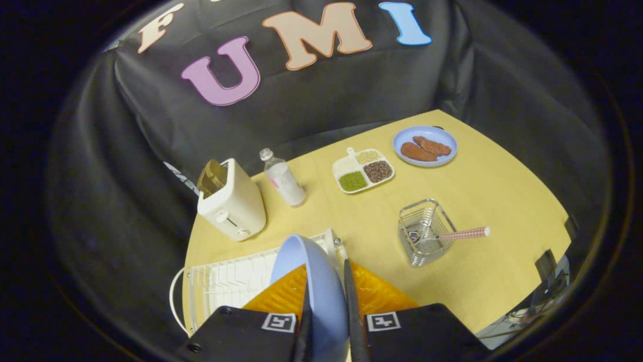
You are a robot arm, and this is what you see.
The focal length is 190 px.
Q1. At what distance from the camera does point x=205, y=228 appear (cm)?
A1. Estimated at 58.2 cm.

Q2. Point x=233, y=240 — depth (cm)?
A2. 50.2 cm.

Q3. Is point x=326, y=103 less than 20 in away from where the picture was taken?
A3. no

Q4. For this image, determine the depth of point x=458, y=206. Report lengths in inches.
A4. About 14.3 in.

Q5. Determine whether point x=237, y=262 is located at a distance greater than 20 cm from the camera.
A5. yes

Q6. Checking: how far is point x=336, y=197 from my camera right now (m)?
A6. I'd estimate 0.504 m.

